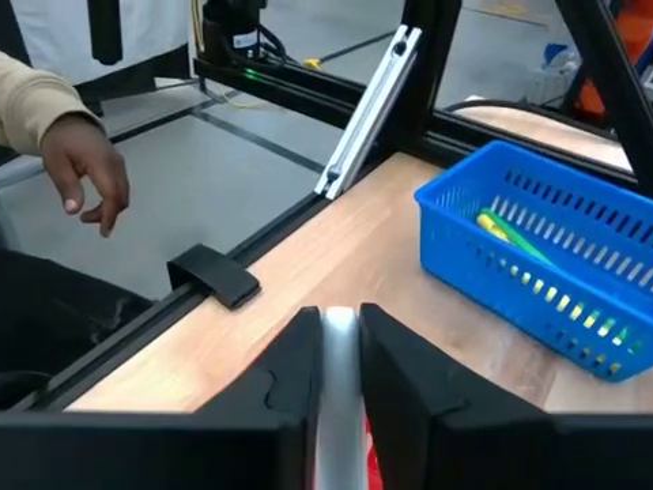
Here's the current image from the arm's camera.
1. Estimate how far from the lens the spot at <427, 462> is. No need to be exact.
It's roughly 0.06 m from the lens.
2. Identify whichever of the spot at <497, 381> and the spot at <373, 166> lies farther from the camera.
Farther: the spot at <373, 166>
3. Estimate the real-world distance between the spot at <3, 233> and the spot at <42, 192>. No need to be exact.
Roughly 1.10 m in a straight line.
